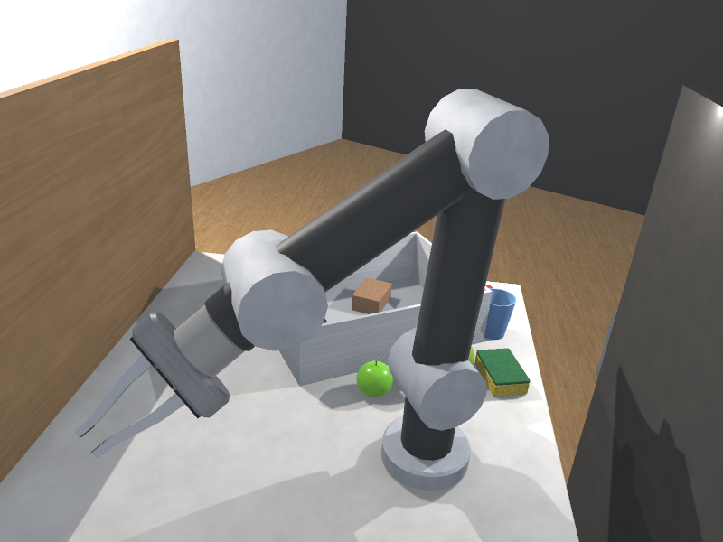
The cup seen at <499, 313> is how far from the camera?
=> Roughly 1.23 m from the viewpoint.
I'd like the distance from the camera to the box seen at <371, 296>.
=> I'd estimate 1.32 m.
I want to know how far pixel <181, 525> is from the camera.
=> Estimated at 0.83 m.
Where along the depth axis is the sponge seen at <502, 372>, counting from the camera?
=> I'd estimate 1.12 m.
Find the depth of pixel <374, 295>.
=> Close to 1.33 m.
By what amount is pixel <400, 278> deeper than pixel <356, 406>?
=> Approximately 0.41 m.
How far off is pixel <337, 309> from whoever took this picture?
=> It's roughly 1.34 m from the lens.
